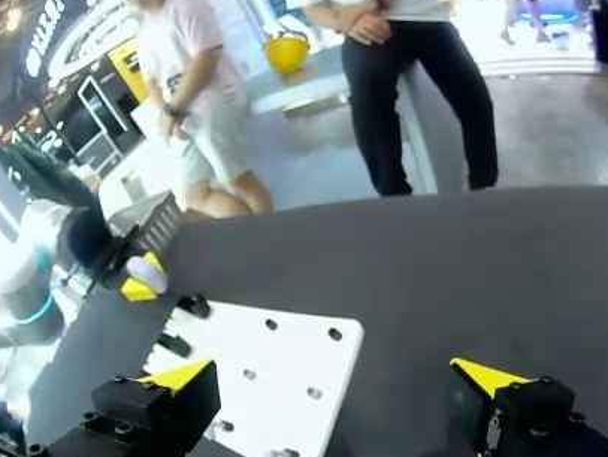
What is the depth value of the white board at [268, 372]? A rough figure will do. About 292 millimeters.
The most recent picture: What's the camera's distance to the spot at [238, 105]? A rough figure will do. Looks like 1173 millimeters.
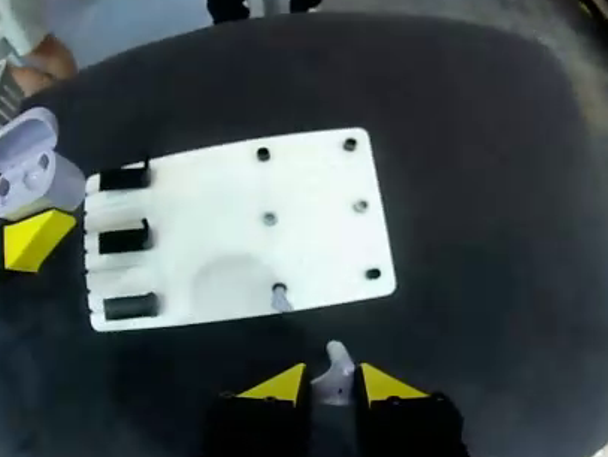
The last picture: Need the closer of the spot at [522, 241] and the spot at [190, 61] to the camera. The closer one is the spot at [522, 241].
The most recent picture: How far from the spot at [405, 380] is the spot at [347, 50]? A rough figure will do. It comes to 345 millimeters.
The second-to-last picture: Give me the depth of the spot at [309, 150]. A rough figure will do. Looks like 2286 millimeters.
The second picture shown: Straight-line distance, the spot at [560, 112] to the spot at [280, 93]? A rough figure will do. Straight line: 361 millimeters.
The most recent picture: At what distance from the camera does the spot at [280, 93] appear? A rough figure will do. Depth: 300 millimeters.
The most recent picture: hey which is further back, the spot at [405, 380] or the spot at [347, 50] The more distant is the spot at [347, 50].
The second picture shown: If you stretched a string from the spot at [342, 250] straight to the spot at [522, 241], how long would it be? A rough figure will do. Roughly 189 millimeters.
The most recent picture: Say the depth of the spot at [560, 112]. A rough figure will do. Estimated at 298 millimeters.
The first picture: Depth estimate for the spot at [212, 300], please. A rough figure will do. The camera is 426 millimeters from the spot at [212, 300].
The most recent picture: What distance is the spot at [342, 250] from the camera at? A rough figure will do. Roughly 265 millimeters.
